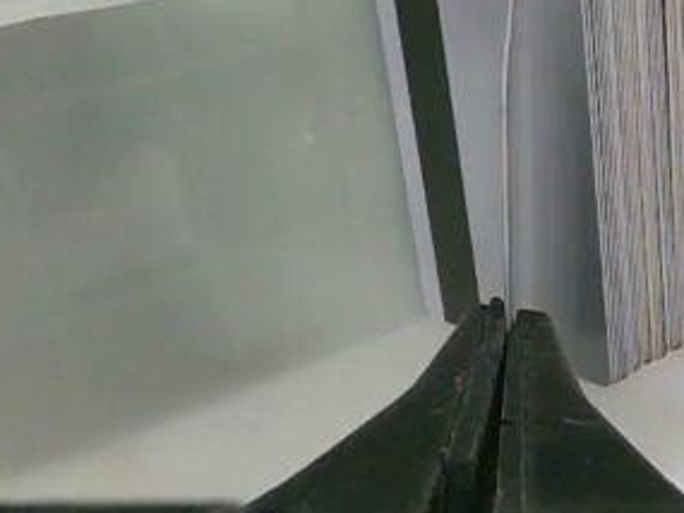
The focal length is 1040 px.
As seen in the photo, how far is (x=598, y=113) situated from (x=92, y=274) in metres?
0.099

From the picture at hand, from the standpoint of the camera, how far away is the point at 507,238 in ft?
0.677

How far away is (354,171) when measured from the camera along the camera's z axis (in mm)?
221

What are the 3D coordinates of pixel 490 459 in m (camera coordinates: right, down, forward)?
(0.013, 0.018, 0.092)

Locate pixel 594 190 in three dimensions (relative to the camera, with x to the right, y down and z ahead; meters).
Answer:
(0.046, -0.012, 0.185)

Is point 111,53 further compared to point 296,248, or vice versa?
point 296,248

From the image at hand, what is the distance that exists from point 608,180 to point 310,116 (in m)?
0.063

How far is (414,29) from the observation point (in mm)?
203

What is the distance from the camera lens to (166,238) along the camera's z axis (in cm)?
21.1

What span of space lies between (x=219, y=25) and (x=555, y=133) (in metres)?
0.066

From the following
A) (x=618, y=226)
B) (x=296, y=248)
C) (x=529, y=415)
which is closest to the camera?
(x=529, y=415)

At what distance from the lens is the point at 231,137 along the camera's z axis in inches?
8.21

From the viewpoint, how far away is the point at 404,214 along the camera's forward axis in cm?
22.9

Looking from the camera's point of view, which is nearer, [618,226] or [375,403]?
[618,226]

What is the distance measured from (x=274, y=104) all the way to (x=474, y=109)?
0.130 feet

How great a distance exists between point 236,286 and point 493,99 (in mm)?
66

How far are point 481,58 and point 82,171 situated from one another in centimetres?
7.5

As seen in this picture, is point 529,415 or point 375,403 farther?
point 375,403

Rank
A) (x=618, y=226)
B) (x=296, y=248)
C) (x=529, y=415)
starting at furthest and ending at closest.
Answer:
(x=296, y=248) > (x=618, y=226) > (x=529, y=415)

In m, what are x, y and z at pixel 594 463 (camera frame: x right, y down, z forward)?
(0.021, 0.018, 0.087)

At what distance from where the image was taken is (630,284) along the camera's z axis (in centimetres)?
19.4

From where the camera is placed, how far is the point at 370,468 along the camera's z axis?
0.090 meters

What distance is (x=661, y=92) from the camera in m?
0.180
